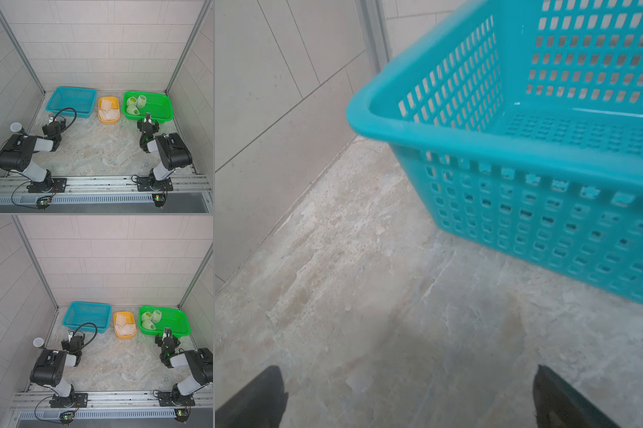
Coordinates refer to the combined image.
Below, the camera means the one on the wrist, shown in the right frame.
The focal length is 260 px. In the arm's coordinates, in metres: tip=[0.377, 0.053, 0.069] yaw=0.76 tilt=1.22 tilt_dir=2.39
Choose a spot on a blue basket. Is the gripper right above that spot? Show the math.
Blue basket: at (569, 154)
Going straight down, the gripper lands at: (427, 405)
Error right in the image: about 0.066 m
Error up in the image: about 0.053 m
Image right, in the arm's axes = (cos(yaw), sin(yaw)) = (cos(0.76), sin(0.76)) = (0.725, 0.689)
Image up, in the arm's axes = (-sin(yaw), cos(yaw)) = (-0.689, 0.725)
Move = error right * image right + error up * image up = 0.066 * (0.725, 0.689) + 0.053 * (-0.689, 0.725) = (0.011, 0.084) m
New position = tip + move = (0.377, 0.053) + (0.011, 0.084) = (0.388, 0.137) m
Length of the move = sqrt(0.011^2 + 0.084^2) = 0.085 m
Lined up (within 0.02 m)? 0.085 >= 0.02, so no
